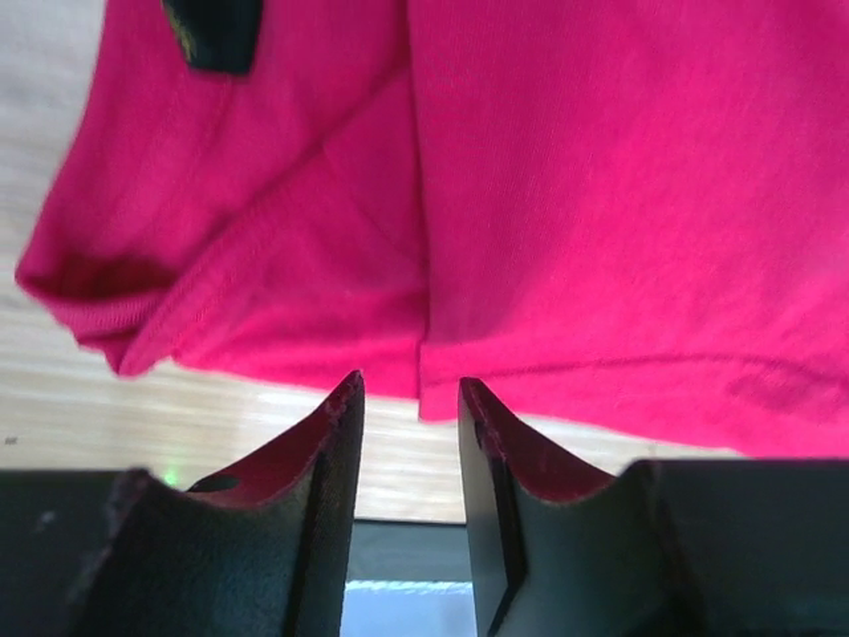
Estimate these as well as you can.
1. For the cloth located at column 576, row 205, the stationary target, which direction must the small black label be moved horizontally in the image?
Right.
2. Which way, closer to the camera or farther from it, must the small black label be carried to arrive at the cloth located at column 576, row 205?
Farther.
3. The small black label is the goal: which vertical direction on screen gets the cloth located at column 576, row 205 there?
Up.
